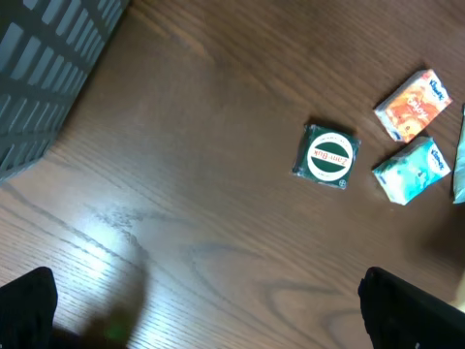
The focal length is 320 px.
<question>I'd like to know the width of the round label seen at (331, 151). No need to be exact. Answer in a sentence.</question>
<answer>It measures about 5 cm.</answer>
